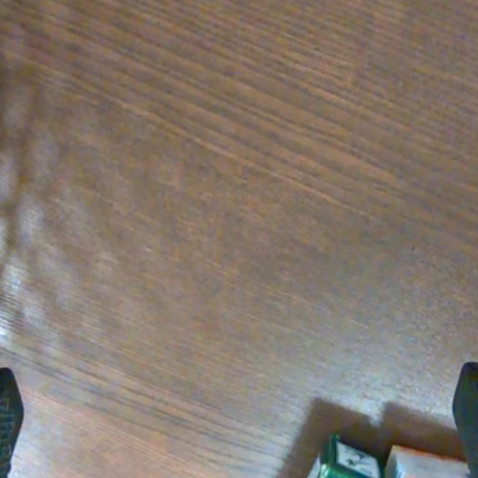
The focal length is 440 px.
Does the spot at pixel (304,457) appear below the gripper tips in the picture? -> yes
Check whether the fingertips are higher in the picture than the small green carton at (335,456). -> yes
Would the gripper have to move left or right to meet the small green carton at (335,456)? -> right
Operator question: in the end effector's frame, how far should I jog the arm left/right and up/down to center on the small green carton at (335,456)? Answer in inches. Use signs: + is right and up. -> 1.9, -5.2
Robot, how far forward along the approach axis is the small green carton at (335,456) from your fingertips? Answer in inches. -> 3.2
